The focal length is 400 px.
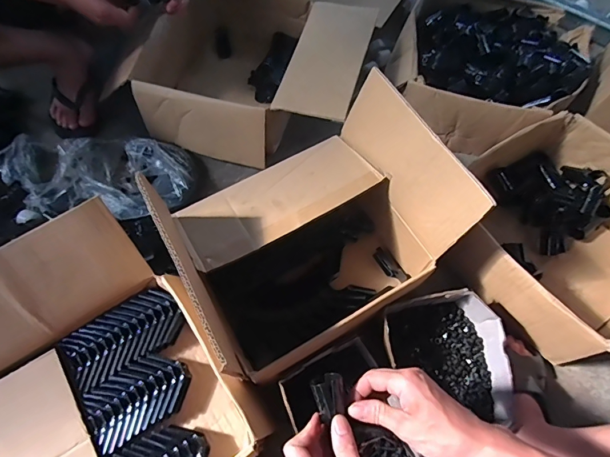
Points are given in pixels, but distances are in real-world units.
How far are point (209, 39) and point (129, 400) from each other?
0.751 metres

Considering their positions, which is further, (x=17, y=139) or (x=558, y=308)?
(x=17, y=139)

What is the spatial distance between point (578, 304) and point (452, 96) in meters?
0.423

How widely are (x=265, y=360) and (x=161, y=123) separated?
0.503 meters

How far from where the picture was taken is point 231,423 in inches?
21.42

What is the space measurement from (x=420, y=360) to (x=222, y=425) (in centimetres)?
32.1

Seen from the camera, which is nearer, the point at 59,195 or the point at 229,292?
the point at 229,292

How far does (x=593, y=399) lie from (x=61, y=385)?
79.0 cm

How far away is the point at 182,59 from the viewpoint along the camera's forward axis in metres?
0.851

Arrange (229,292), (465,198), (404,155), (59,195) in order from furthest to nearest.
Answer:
(59,195) > (229,292) > (404,155) > (465,198)

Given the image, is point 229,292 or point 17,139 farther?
point 17,139

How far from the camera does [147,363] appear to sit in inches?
21.76

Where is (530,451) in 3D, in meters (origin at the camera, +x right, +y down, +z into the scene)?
(0.198, 0.195, 0.346)

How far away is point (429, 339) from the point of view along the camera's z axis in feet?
2.139

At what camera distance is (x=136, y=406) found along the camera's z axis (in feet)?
1.734

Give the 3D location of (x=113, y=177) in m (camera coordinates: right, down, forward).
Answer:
(-0.384, -0.103, 0.793)

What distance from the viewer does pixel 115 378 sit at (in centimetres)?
54.3

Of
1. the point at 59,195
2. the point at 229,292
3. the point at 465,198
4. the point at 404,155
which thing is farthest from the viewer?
the point at 59,195

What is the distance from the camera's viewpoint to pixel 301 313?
65.9 cm

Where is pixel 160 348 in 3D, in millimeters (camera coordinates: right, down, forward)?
(-212, 177, 581)

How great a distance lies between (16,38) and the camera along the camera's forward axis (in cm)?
74.8

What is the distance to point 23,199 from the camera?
76.7cm

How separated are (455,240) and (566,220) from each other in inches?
12.56
